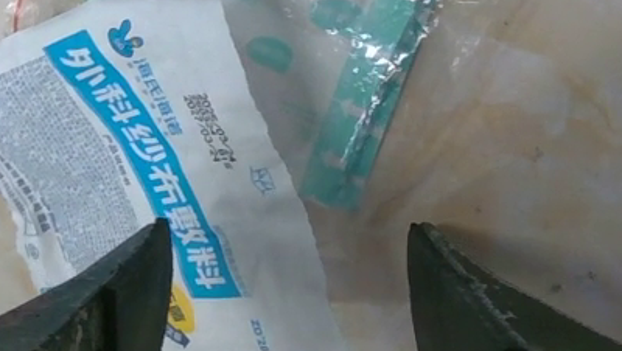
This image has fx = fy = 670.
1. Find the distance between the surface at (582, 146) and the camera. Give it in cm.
12.7 cm from the camera.
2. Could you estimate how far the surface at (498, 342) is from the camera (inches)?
It's roughly 3.4 in from the lens.
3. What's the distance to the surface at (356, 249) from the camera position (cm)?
Around 16.3 cm.
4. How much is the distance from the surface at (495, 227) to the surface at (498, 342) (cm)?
My estimate is 5.8 cm.
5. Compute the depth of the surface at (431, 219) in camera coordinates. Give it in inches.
5.9 in, roughly.
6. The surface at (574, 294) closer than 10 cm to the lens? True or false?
false
